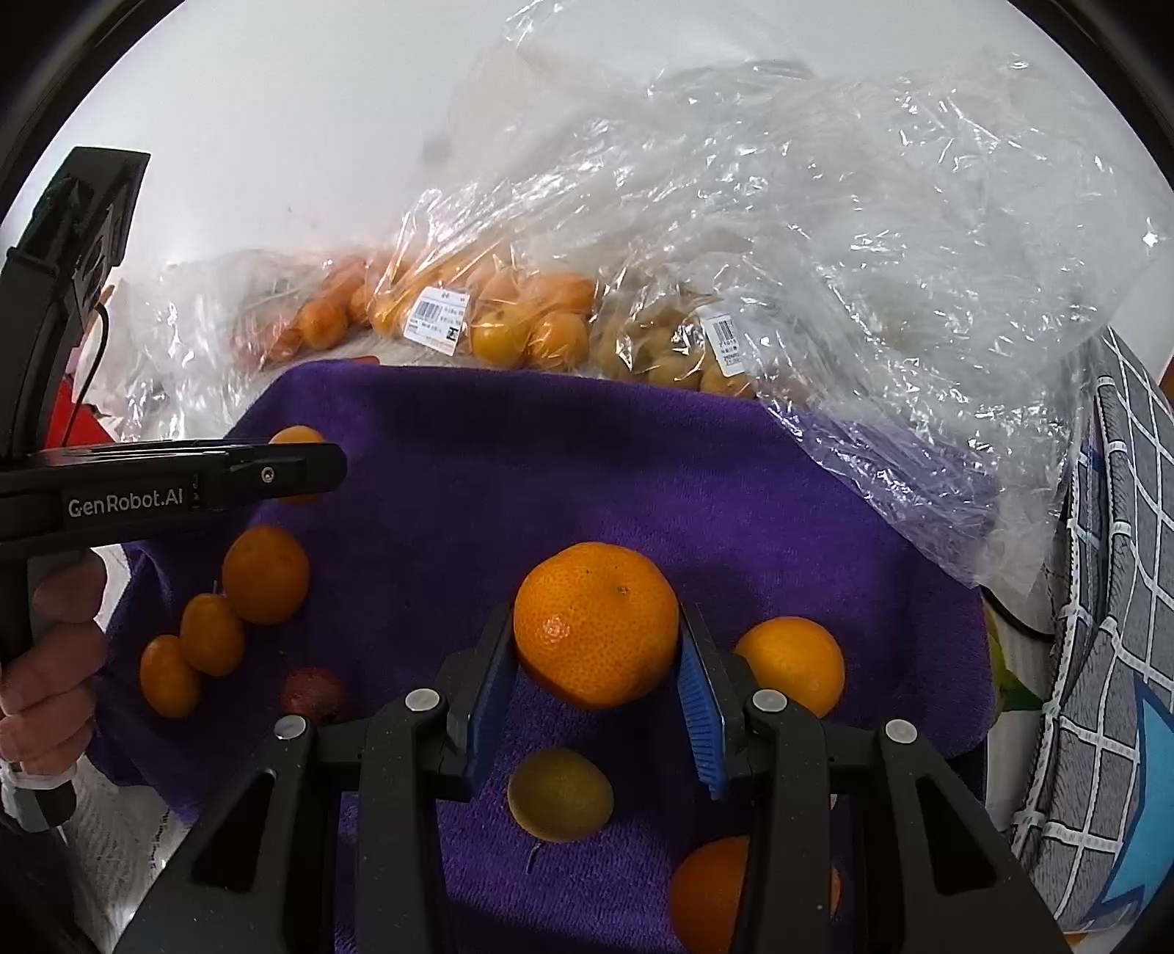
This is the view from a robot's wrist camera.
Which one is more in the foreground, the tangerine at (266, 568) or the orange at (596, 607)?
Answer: the orange
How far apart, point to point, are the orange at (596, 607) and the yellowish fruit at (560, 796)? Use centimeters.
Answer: approx. 5.0 cm
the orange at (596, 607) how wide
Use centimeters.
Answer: approx. 3.9 cm
